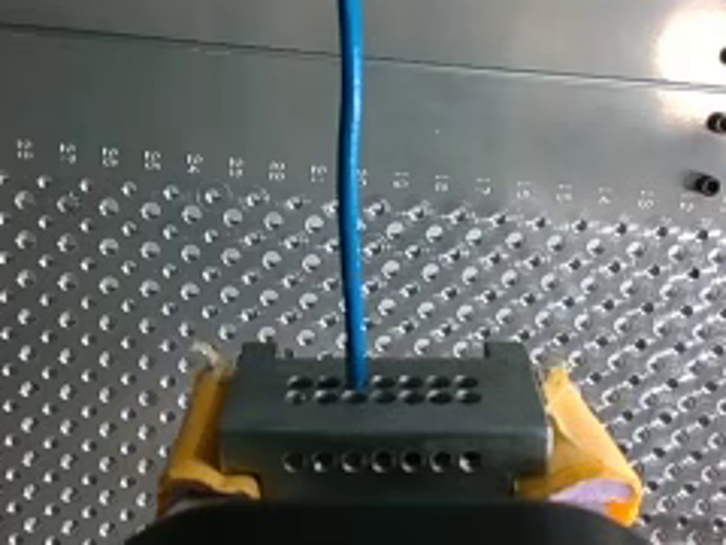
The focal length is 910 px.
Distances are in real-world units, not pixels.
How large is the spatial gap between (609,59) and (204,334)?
238 mm

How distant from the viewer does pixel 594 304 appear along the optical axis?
460mm

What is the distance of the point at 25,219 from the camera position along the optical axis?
44.5cm

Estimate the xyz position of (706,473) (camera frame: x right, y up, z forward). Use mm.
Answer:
(185, -108, 491)

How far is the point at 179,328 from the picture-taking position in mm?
463

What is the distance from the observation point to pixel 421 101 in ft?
1.405

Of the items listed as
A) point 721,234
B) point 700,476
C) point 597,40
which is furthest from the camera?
point 700,476

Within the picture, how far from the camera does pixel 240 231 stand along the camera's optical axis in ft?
1.468

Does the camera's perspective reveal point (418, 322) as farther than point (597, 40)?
Yes

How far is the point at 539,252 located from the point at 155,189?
0.626 ft

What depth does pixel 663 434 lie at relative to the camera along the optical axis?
482 millimetres

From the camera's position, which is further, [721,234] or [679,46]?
[721,234]

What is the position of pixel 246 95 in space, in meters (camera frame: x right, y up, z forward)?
(-0.055, 0.083, 0.427)

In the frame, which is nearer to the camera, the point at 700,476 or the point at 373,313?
the point at 373,313

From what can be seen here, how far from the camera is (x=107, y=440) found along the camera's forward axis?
482 millimetres

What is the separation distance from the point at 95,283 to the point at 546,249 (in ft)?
0.738

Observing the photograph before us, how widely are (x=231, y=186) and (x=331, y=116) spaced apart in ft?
0.194

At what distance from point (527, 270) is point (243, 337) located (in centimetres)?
14.8

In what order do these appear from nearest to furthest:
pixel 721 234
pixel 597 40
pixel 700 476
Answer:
pixel 597 40 → pixel 721 234 → pixel 700 476

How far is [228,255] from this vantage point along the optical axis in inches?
17.81

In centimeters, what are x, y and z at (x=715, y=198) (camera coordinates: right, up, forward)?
(17.1, 3.6, 44.3)

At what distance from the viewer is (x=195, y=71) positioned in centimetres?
42.4

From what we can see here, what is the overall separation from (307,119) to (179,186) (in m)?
0.070
